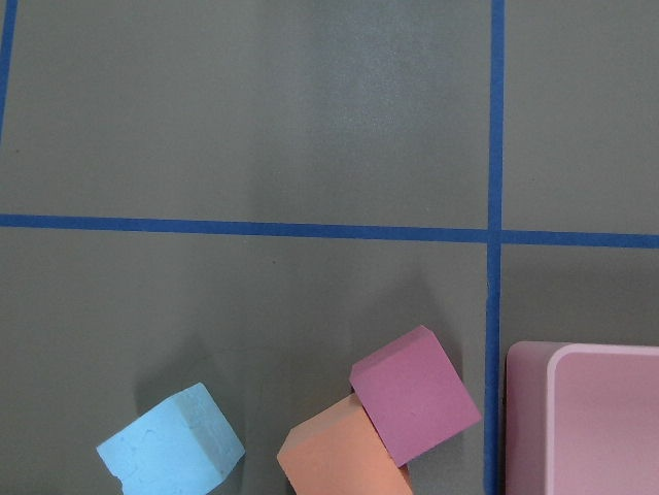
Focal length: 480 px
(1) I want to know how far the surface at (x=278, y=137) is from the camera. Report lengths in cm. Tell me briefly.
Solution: It's 36.9 cm away.
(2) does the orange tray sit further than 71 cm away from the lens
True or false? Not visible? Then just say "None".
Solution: None
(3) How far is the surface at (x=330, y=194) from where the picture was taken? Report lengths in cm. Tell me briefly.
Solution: Maybe 36.3 cm.
